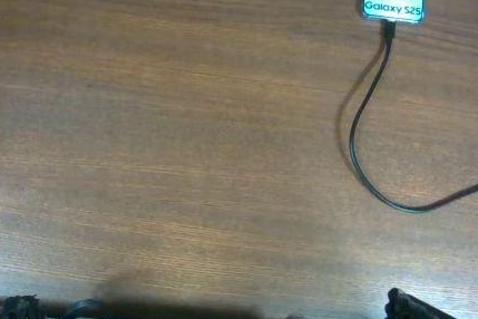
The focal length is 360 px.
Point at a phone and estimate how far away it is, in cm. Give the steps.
Position in the image: (392, 2)
Edges: (363, 4), (423, 4)
Span in the image = 423 − 363 = 60 px
True span ≈ 6.9 cm
Depth = focal length × true span ÷ span in the image = 360 × 6.9 ÷ 60 = 41.4 cm
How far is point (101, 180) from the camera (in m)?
0.367
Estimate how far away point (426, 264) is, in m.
0.385
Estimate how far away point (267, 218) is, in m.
0.377
